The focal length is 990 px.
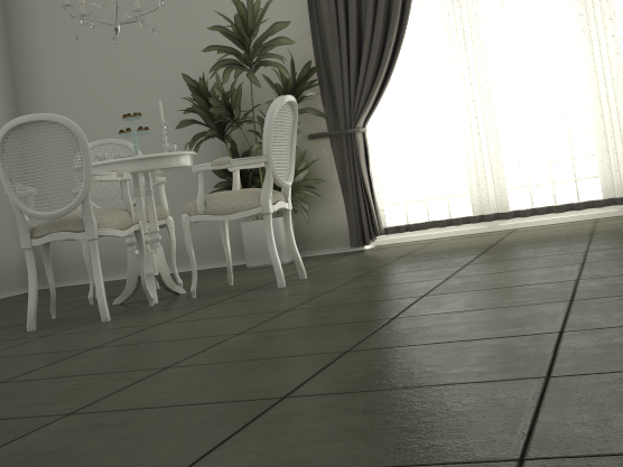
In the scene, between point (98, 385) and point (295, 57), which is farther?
point (295, 57)

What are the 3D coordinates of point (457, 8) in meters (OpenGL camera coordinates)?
(1.12, 1.72, -7.47)

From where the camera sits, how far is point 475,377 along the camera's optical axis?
2.31 m

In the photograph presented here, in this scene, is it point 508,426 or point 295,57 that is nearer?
point 508,426

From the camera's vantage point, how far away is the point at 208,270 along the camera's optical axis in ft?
26.4

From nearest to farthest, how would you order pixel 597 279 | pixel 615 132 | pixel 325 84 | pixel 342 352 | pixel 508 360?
pixel 508 360, pixel 342 352, pixel 597 279, pixel 615 132, pixel 325 84

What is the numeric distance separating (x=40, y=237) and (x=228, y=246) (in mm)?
1369

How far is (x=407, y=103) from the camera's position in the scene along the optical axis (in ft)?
25.2

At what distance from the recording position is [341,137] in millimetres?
7651

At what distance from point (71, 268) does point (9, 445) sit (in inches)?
259

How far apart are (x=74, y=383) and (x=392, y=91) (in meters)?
5.05

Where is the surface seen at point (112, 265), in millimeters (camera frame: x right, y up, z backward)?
(-1724, -280, -8590)

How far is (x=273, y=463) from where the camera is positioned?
181 cm

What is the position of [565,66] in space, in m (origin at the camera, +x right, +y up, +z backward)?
(1.89, 1.24, -7.33)

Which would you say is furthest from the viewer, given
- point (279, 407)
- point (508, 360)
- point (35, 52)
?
point (35, 52)

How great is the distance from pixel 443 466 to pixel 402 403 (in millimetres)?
505

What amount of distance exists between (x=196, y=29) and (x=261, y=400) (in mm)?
6232

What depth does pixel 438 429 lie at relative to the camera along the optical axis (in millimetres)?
1884

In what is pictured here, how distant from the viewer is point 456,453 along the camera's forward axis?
1709 mm

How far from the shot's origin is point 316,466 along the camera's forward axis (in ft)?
5.73

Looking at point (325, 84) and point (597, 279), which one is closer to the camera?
point (597, 279)

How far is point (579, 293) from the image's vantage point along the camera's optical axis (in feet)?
11.4

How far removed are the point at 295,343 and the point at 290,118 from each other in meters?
2.65
